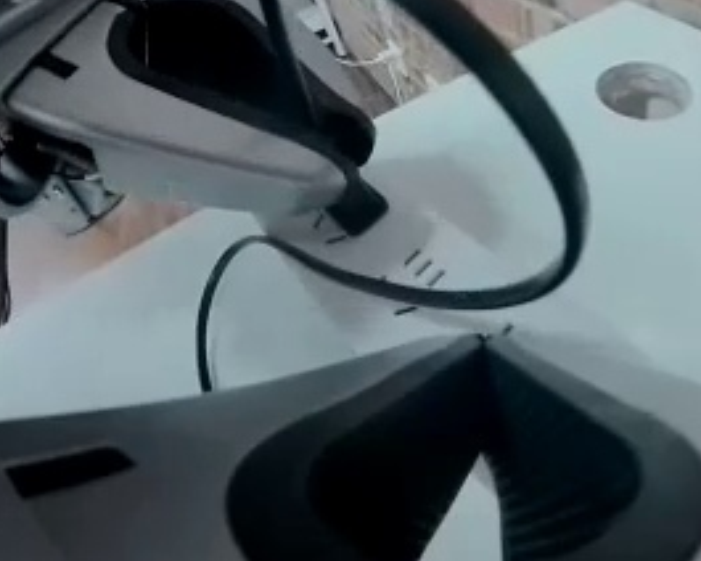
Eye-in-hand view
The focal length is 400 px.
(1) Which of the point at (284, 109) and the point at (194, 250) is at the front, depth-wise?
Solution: The point at (284, 109)
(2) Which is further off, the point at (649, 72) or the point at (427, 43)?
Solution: The point at (427, 43)
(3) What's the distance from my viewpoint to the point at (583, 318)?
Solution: About 5.4 inches
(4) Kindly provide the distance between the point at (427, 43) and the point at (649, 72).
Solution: About 24.5 inches
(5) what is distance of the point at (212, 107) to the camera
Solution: About 4.3 inches
